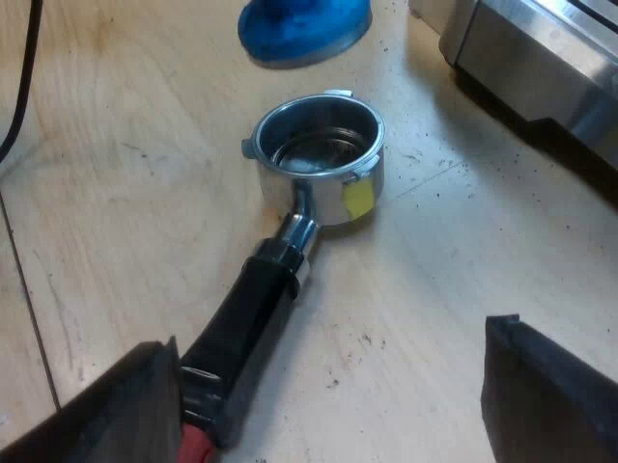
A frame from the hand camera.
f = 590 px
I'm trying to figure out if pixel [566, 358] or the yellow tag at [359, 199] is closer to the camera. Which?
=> pixel [566, 358]
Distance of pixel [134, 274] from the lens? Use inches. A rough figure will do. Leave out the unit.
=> 11
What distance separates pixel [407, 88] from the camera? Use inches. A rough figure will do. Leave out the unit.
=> 13
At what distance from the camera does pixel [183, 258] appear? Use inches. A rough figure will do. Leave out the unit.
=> 11
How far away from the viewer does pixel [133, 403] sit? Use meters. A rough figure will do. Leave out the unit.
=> 0.09
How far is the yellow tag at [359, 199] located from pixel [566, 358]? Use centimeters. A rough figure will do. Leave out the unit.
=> 17
